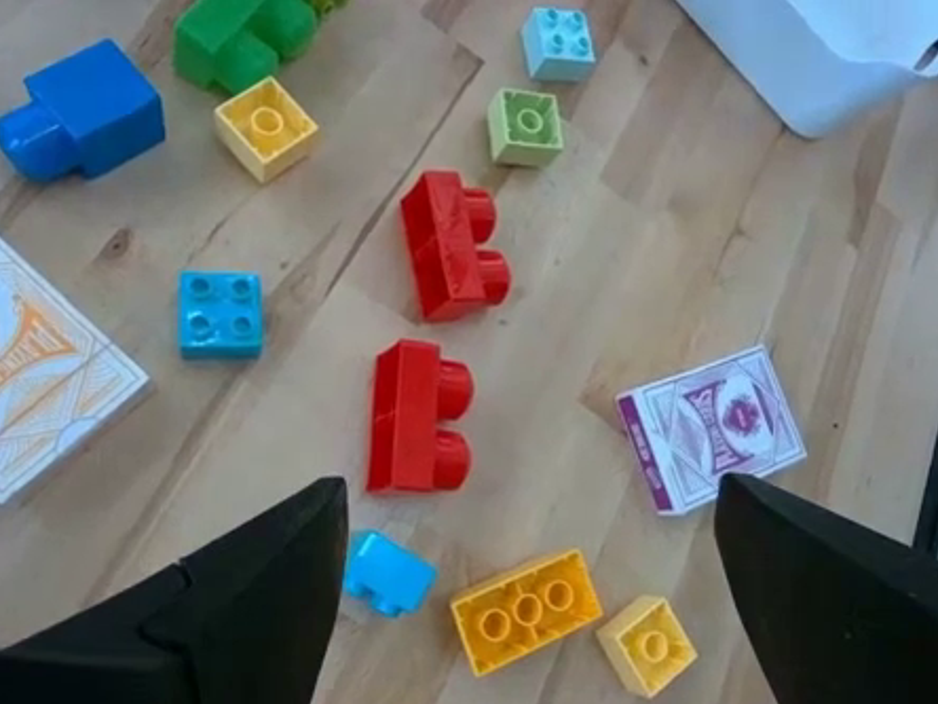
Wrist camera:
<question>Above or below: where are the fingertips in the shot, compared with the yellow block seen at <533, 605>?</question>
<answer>The fingertips appear above the yellow block seen at <533, 605> in the shot.</answer>
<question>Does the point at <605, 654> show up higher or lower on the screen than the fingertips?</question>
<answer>The point at <605, 654> is lower in the picture.</answer>
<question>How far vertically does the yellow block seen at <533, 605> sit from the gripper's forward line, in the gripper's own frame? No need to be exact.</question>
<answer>Roughly 14 cm down.</answer>
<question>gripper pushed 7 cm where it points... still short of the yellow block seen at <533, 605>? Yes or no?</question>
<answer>Yes</answer>
